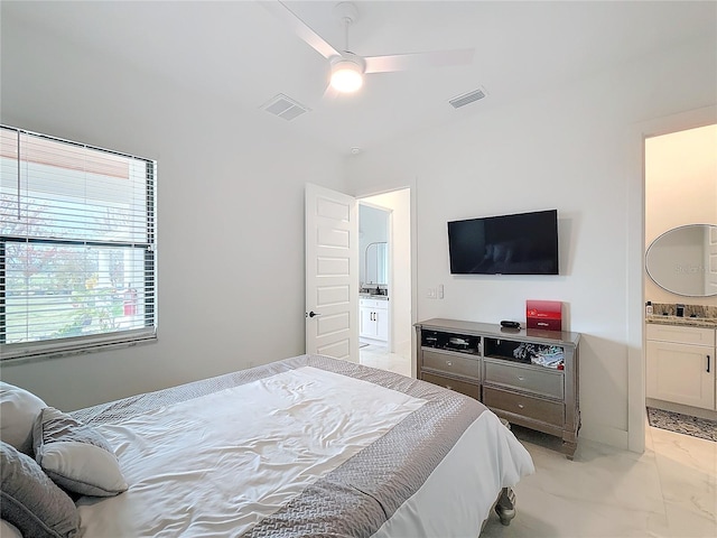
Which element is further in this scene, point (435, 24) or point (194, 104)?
point (194, 104)

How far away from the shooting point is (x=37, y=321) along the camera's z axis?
196cm

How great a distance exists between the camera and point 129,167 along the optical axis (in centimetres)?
234

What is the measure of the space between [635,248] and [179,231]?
3.48m

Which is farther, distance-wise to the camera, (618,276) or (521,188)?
(521,188)

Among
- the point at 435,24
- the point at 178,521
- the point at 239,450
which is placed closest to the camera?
the point at 178,521

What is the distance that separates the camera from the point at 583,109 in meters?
2.53

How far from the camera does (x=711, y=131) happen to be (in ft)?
10.00

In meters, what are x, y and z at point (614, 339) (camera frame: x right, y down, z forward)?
(1.95, 0.53, 2.40)

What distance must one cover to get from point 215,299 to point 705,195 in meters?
4.80

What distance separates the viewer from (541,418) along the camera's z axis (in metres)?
2.34

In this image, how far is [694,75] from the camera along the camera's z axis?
2137 millimetres

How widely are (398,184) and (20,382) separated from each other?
3445mm

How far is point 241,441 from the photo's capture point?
4.03 ft

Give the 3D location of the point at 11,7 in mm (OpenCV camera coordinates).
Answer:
(-1963, -1481, 1784)

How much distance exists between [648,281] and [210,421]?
14.3 ft

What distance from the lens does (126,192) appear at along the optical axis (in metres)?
2.32

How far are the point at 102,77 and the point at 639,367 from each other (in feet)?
14.2

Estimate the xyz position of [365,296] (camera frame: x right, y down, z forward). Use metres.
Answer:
(0.13, 0.50, 5.78)

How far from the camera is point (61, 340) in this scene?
6.70 feet

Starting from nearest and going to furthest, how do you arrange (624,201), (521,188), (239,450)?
(239,450), (624,201), (521,188)

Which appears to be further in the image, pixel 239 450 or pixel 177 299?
pixel 177 299

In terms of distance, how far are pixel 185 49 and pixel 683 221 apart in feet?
15.5
